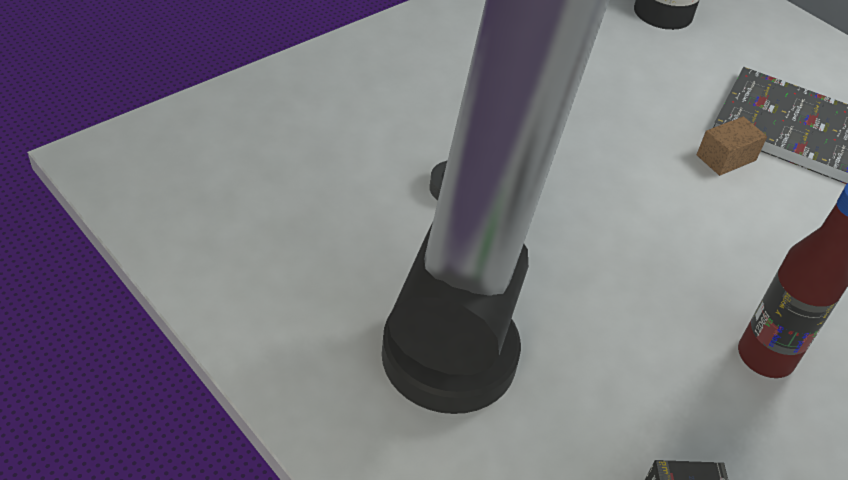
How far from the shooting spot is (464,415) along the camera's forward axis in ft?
2.91

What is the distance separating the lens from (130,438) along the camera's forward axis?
1642 millimetres

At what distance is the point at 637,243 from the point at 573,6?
0.52 metres

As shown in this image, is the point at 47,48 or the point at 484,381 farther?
the point at 47,48

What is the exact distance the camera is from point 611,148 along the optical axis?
46.08 inches

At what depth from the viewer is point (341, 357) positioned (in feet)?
3.02

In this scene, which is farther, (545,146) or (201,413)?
(201,413)

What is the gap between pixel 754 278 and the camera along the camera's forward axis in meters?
1.04

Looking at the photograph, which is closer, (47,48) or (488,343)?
(488,343)

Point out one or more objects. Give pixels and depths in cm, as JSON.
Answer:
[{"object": "box", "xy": [731, 145], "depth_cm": 112.9}]

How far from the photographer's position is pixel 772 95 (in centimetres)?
124.5

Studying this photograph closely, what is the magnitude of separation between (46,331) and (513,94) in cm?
140.4

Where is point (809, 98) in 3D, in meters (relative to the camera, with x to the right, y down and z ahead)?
(0.510, -0.187, 1.247)

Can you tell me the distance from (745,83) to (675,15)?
158 mm

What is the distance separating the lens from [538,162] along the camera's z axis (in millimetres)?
691

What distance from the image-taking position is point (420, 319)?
2.667 ft

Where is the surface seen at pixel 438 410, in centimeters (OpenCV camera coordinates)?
(1.4, 15.9, 88.1)

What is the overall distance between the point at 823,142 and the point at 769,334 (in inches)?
15.18
